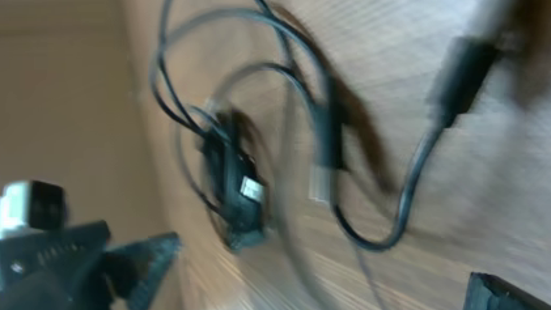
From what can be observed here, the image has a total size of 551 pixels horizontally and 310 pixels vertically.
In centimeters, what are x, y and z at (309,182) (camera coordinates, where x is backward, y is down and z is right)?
(-21.5, 1.4, 1.7)

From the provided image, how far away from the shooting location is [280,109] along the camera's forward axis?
228mm

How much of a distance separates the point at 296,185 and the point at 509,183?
133mm

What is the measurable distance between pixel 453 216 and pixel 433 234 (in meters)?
0.013

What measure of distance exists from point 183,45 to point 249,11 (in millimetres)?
186

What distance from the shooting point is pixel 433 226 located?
13.8 cm

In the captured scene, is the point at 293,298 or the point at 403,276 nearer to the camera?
the point at 403,276

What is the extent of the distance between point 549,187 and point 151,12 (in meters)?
0.522

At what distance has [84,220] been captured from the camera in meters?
0.877

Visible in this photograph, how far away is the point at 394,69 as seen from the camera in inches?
5.42

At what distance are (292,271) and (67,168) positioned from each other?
74.3 cm

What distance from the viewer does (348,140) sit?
0.172 meters

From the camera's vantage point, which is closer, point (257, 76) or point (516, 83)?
point (516, 83)

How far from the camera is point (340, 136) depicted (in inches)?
6.95

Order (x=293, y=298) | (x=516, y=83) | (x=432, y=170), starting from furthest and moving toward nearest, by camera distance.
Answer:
1. (x=293, y=298)
2. (x=432, y=170)
3. (x=516, y=83)

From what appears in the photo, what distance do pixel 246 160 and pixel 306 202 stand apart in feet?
0.249

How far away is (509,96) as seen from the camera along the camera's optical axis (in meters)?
0.102

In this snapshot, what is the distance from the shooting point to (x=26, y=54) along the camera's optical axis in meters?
0.834

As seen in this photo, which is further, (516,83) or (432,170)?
(432,170)

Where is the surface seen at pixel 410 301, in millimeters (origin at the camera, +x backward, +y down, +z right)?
(-159, 54, 50)

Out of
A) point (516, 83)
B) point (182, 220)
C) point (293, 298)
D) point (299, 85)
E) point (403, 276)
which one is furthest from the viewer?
point (182, 220)

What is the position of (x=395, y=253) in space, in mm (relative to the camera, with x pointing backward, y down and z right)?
(-160, 37, 45)

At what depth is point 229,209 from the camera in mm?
306
